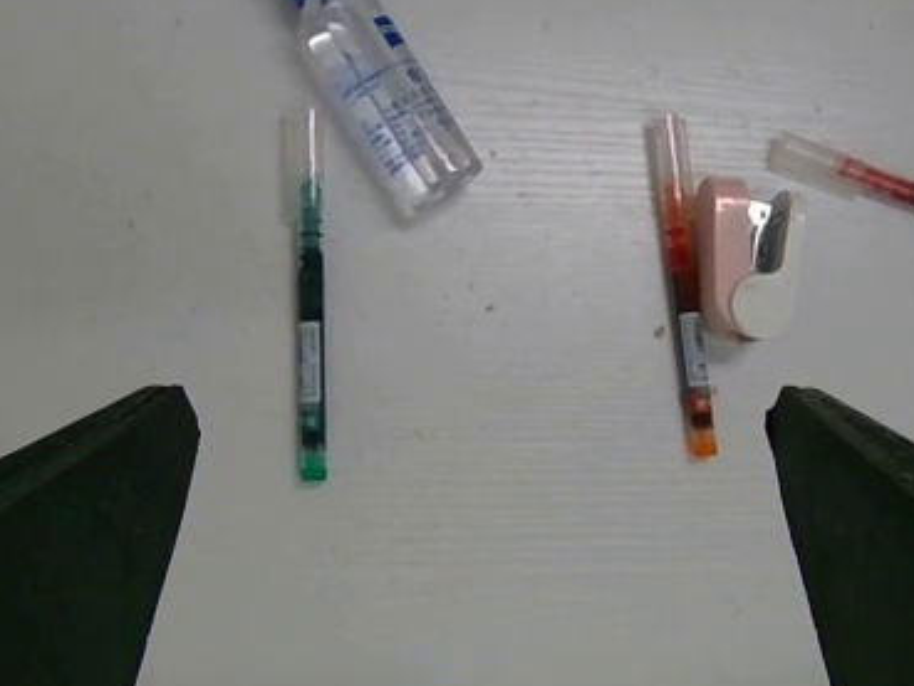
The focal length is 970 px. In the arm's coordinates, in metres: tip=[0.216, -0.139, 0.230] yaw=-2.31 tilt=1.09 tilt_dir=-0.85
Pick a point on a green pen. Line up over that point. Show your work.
Green pen: at (308, 300)
Going straight down, the gripper lands at: (377, 455)
Offset right in the image ≈ -0.027 m
Offset up in the image ≈ 0.055 m
Image right, in the arm's axes = (cos(yaw), sin(yaw)) = (cos(-2.31), sin(-2.31)) = (-0.674, -0.739)
Image up, in the arm's axes = (-sin(yaw), cos(yaw)) = (0.739, -0.674)
Move = offset right * image right + offset up * image up = -0.027 * (-0.674, -0.739) + 0.055 * (0.739, -0.674) = (0.059, -0.017) m
Goal = tip + move = (0.216, -0.139) + (0.059, -0.017) = (0.275, -0.156) m
Distance to move = sqrt(0.059^2 + (-0.017)^2) = 0.061 m
Already lined up (within 0.02 m)? 0.061 >= 0.02, so no
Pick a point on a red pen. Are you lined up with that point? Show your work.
Red pen: at (684, 290)
Going straight down, the gripper lands at: (377, 455)
Offset right in the image ≈ 0.121 m
Offset up in the image ≈ 0.065 m
Image right, in the arm's axes = (cos(yaw), sin(yaw)) = (cos(-2.31), sin(-2.31)) = (-0.674, -0.739)
Image up, in the arm's axes = (-sin(yaw), cos(yaw)) = (0.739, -0.674)
Move = offset right * image right + offset up * image up = 0.121 * (-0.674, -0.739) + 0.065 * (0.739, -0.674) = (-0.034, -0.133) m
Goal = tip + move = (0.216, -0.139) + (-0.034, -0.133) = (0.182, -0.272) m
Distance to move = sqrt((-0.034)^2 + (-0.133)^2) = 0.137 m
Lined up (within 0.02 m)? 0.137 >= 0.02, so no
